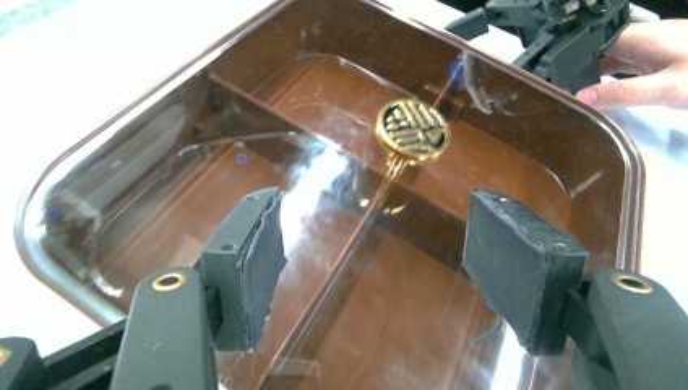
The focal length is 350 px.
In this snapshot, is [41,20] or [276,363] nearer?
[276,363]

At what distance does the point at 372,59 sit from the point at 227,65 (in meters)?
0.12

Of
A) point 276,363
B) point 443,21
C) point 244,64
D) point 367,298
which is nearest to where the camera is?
point 276,363

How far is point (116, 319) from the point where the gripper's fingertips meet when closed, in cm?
9.5

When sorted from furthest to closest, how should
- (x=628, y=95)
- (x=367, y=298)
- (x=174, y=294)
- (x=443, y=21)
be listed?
(x=443, y=21) > (x=628, y=95) > (x=367, y=298) > (x=174, y=294)

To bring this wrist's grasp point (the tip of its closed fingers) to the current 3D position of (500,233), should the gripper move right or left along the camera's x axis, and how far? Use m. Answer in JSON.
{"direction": "right", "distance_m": 0.028}

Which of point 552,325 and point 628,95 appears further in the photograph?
point 628,95

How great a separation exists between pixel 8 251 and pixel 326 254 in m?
0.17

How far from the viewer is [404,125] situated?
0.499ft

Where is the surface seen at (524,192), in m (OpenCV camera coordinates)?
(0.131, -0.002, 0.254)

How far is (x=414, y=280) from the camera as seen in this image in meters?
0.21

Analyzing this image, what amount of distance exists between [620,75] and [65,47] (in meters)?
0.46

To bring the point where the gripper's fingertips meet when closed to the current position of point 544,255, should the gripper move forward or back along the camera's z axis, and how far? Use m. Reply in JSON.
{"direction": "back", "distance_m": 0.044}

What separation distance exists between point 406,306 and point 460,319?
0.106 ft

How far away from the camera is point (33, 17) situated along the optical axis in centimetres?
26.9

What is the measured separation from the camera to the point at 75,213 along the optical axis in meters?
0.17

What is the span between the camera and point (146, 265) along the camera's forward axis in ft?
0.62

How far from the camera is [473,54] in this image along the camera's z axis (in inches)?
9.36

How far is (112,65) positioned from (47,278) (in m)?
0.19

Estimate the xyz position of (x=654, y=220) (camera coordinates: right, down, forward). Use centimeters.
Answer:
(24.1, 1.9, 27.1)

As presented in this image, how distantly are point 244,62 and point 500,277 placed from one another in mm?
206

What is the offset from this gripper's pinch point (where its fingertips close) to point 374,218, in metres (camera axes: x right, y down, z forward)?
(0.009, 0.007, 0.109)

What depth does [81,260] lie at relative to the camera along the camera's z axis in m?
0.18

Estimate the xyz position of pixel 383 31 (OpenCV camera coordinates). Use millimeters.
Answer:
(29, -121, 259)

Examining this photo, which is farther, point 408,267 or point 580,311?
point 408,267

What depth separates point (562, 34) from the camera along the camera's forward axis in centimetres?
24.9

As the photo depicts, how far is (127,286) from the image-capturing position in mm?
183
